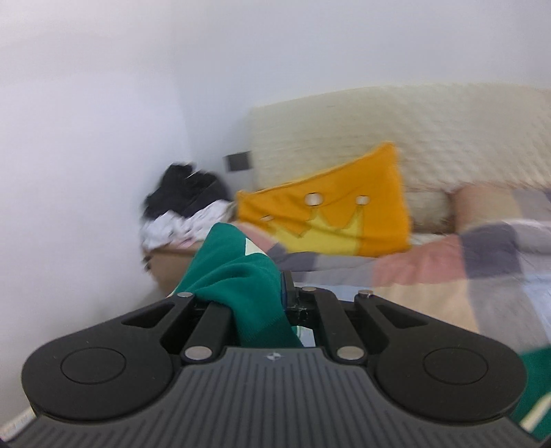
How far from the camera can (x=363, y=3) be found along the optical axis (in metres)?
0.717

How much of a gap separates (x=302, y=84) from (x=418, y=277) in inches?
33.19

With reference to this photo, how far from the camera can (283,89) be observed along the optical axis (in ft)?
3.308

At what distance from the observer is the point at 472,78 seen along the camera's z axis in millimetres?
627

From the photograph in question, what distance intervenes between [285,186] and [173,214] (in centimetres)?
51.1

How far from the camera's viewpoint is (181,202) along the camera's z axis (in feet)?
3.751

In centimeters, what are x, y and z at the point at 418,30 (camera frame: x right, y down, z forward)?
(53.6, -69.8, 66.5)

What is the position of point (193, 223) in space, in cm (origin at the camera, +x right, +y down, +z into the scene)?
(-35.2, 2.9, 106.8)

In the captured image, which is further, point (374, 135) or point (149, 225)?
point (149, 225)

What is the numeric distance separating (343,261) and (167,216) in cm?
76.1

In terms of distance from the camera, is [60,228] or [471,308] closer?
[471,308]

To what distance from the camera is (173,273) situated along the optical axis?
1.052 m

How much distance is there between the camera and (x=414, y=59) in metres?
0.719

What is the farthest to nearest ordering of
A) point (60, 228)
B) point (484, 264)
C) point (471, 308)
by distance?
point (60, 228) → point (484, 264) → point (471, 308)

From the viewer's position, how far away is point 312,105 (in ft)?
3.021

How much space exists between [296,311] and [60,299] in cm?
112.8

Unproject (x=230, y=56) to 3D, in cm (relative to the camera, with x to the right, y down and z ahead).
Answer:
(-21.4, -76.9, 105.7)

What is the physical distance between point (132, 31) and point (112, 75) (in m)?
0.296

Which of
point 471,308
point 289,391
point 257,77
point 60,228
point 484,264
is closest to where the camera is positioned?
point 289,391

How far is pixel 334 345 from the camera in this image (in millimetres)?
63

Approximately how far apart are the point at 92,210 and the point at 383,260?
3.630 ft

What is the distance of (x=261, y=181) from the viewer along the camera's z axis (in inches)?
43.48

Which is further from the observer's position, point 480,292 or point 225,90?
point 225,90
